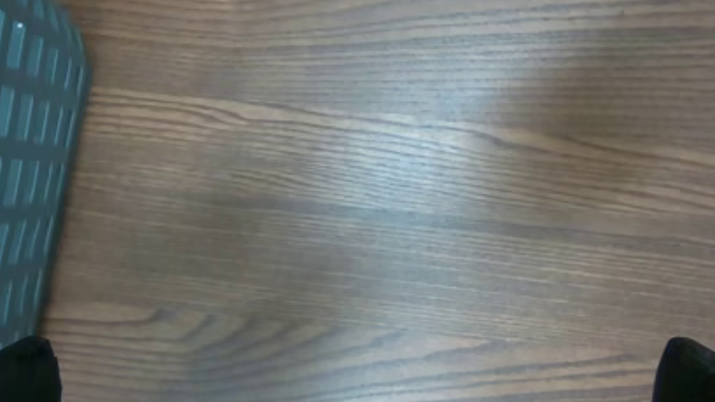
1. How far is the spot at pixel (579, 252) from me, looking through this camera?
443 millimetres
2. What depth does the camera see the spot at pixel (474, 21) at?
438 millimetres
3. As seen in the photo, which lies farther from the camera: the spot at pixel (30, 383) or the spot at pixel (284, 224)?
The spot at pixel (284, 224)
4. How far away does the spot at pixel (626, 48) sit from the point where this was shot?
443 millimetres
5. Compute the depth of the spot at pixel (465, 292) in camera coordinates.
440 millimetres
6. What depth does the camera see the spot at pixel (478, 35) at?
438 millimetres
7. Determine the distance from the spot at pixel (474, 21) to the spot at pixel (284, 224).
216 millimetres
